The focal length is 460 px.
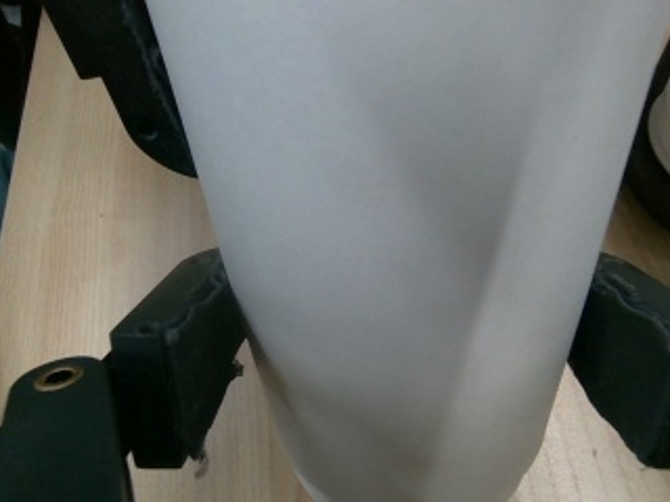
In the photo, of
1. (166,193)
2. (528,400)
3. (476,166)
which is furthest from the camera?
(166,193)

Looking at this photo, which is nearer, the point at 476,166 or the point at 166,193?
the point at 476,166

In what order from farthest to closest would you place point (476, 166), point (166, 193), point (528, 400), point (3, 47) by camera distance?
point (3, 47) → point (166, 193) → point (528, 400) → point (476, 166)

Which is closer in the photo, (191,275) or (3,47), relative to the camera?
(191,275)

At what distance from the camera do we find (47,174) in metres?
0.228

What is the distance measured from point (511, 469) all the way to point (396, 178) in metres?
0.067

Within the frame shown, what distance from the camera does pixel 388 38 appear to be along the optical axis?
4.2 centimetres

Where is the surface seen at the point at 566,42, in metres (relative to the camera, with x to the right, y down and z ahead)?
(0.023, -0.020, 0.043)

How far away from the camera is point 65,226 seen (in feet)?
0.697

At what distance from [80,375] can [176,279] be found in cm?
2.3

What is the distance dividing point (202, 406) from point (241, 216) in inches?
1.34

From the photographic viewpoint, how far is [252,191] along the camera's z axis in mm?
58

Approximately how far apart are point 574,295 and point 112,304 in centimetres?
17.9

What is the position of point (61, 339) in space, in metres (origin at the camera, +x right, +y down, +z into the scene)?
(-0.109, 0.036, 0.188)

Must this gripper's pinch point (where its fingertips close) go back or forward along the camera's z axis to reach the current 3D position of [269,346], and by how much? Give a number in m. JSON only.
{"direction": "back", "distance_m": 0.034}

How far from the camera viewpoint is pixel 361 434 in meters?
0.076

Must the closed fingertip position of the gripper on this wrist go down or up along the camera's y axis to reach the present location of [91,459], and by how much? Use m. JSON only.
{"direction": "down", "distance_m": 0.017}

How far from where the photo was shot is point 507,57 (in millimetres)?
43

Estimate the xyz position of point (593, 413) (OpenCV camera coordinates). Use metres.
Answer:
(0.087, 0.054, 0.147)

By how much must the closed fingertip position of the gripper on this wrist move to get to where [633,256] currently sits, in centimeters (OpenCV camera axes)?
(9.9, -0.4, 5.6)

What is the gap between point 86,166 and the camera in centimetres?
22.7

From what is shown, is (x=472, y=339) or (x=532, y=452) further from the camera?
(x=532, y=452)

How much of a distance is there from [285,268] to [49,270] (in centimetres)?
18.3

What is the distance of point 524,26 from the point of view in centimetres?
4.1

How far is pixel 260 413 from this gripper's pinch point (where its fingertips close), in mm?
85

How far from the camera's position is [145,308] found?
74mm
